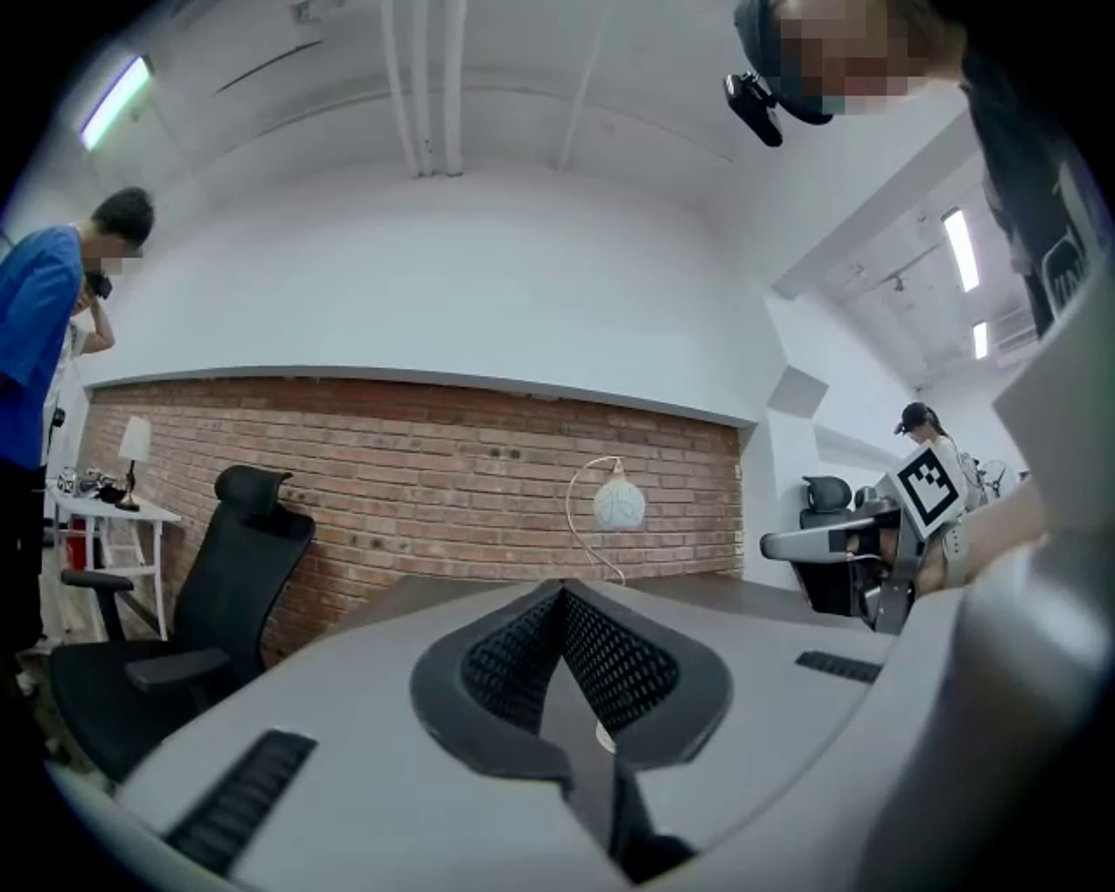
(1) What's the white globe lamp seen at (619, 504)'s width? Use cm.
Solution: 13.6
